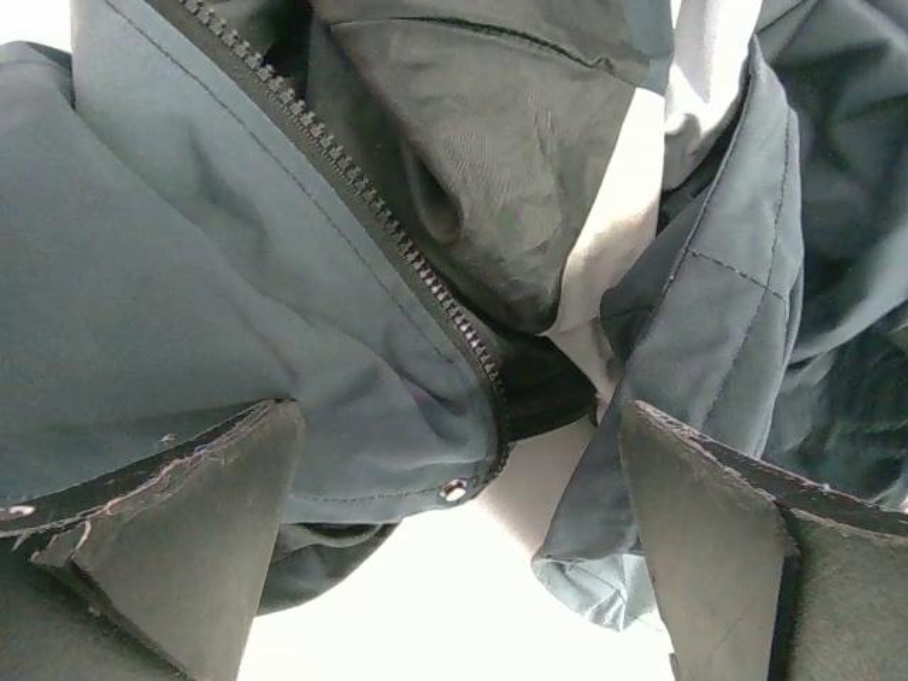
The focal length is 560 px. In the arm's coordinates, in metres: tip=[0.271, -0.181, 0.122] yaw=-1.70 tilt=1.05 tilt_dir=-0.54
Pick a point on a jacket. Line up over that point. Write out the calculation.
Jacket: at (185, 284)
Going straight down, the gripper lands at: (454, 413)
Gap right in the image ≈ -0.065 m
Gap up in the image ≈ 0.031 m
Image right, in the arm's axes = (cos(yaw), sin(yaw)) = (cos(-1.70), sin(-1.70)) = (-0.129, -0.992)
Image up, in the arm's axes = (-sin(yaw), cos(yaw)) = (0.992, -0.129)
Move = gap right × image right + gap up × image up = -0.065 × (-0.129, -0.992) + 0.031 × (0.992, -0.129) = (0.039, 0.060) m
New position = tip + move = (0.271, -0.181) + (0.039, 0.060) = (0.310, -0.121) m
Length of the move = √(0.039² + 0.060²) = 0.072 m
Lined up to begin with (within 0.02 m)? 0.072 ≥ 0.02, so no
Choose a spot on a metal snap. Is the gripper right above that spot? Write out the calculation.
Metal snap: at (453, 491)
Going straight down, the gripper lands at: (454, 413)
Gap right in the image ≈ 0.016 m
Gap up in the image ≈ -0.026 m
Image right, in the arm's axes = (cos(yaw), sin(yaw)) = (cos(-1.70), sin(-1.70)) = (-0.129, -0.992)
Image up, in the arm's axes = (-sin(yaw), cos(yaw)) = (0.992, -0.129)
Move = gap right × image right + gap up × image up = 0.016 × (-0.129, -0.992) + (-0.026) × (0.992, -0.129) = (-0.028, -0.013) m
New position = tip + move = (0.271, -0.181) + (-0.028, -0.013) = (0.243, -0.194) m
Length of the move = √((-0.028)² + (-0.013)²) = 0.031 m
Lined up (within 0.02 m)? 0.031 ≥ 0.02, so no
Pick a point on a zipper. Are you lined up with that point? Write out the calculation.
Zipper: at (412, 263)
Going straight down, the gripper lands at: (454, 413)
Gap right in the image ≈ -0.018 m
Gap up in the image ≈ 0.037 m
Image right, in the arm's axes = (cos(yaw), sin(yaw)) = (cos(-1.70), sin(-1.70)) = (-0.129, -0.992)
Image up, in the arm's axes = (-sin(yaw), cos(yaw)) = (0.992, -0.129)
Move = gap right × image right + gap up × image up = -0.018 × (-0.129, -0.992) + 0.037 × (0.992, -0.129) = (0.039, 0.013) m
New position = tip + move = (0.271, -0.181) + (0.039, 0.013) = (0.310, -0.168) m
Length of the move = √(0.039² + 0.013²) = 0.041 m
Lined up (within 0.02 m)? 0.041 ≥ 0.02, so no
